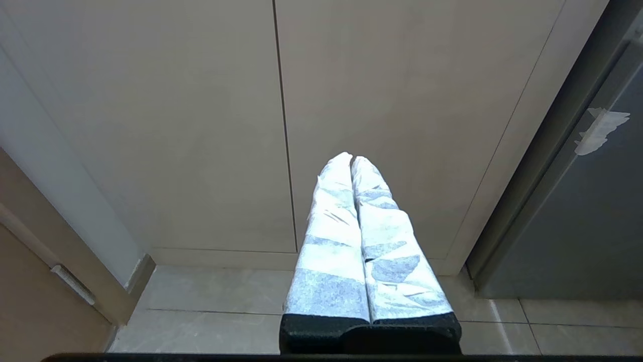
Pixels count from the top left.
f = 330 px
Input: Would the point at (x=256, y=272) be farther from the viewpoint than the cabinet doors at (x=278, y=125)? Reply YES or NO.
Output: YES.
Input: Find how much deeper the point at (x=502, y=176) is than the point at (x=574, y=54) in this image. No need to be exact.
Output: Around 20cm.
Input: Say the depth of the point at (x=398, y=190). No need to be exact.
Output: Around 80cm.
